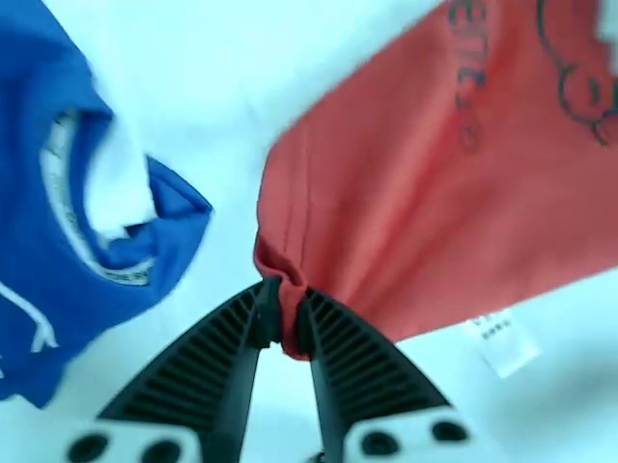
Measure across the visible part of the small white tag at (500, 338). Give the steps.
Physical span ≈ 2.7 cm
Edges: (481, 353), (520, 325)
Span in pixels = sqrt((520 - 481)^2 + (353 - 325)^2) = 48 px
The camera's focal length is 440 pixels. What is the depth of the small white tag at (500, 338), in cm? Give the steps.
Distance from the camera = focal length * physical span / span in pixels = 440 * 2.7 / 48 = 24.8 cm
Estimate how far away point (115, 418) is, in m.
0.080
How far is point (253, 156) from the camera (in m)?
0.207
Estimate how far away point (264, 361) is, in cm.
25.3
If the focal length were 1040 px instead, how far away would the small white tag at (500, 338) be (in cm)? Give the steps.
Distance from the camera = focal length * physical span / span in pixels = 1040 * 2.7 / 48 = 58.5 cm
